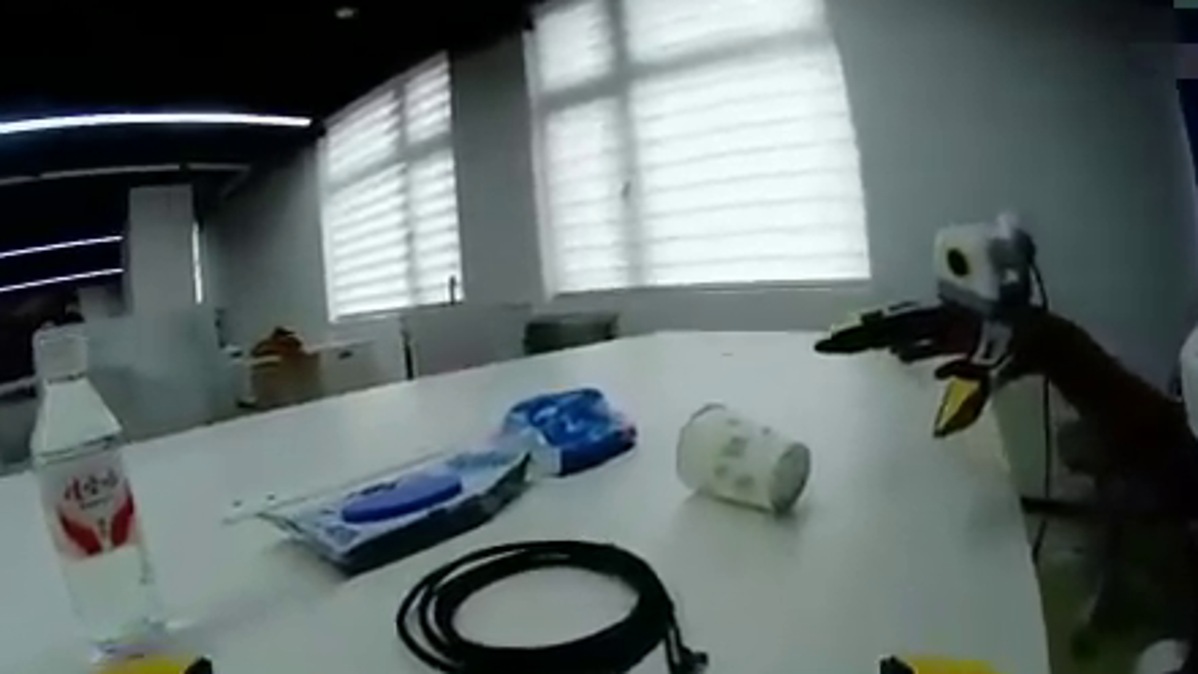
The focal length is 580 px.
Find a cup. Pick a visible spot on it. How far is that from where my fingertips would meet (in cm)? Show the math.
Where the fingertips would meet: at (552, 622), depth ≈ 12.4 cm
Cup: at (737, 457), depth ≈ 39.1 cm
Ahead = object depth − fingertip depth = 39.1 − 12.4 = 26.7 cm
Right of the fingertips ≈ 12.5 cm
Down from the fingertips ≈ -1.0 cm
Distance = √(ahead² + right² + down²) = √(26.7² + 12.5² + (-1.0)²) = 29.5 cm
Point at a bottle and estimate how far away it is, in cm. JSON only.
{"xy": [77, 436], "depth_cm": 21.1}
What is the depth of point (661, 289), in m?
2.715
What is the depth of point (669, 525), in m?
0.391
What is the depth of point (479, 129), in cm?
316.3
